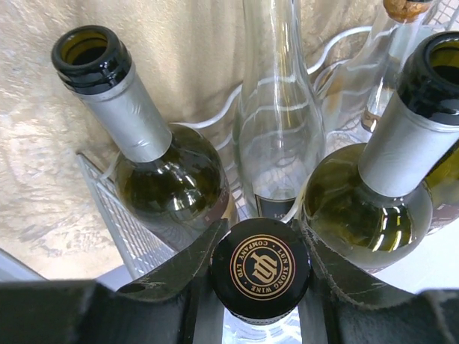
[request] open gripper how much for the black cap seen at x=261, y=261? In centimeters, please.
[reply] Looks like 3.0 centimeters.
[request] So how far away from us is the wine bottle seen at x=170, y=179 in this picture? In centimeters, please.
[reply] The camera is 19.5 centimeters from the wine bottle seen at x=170, y=179.
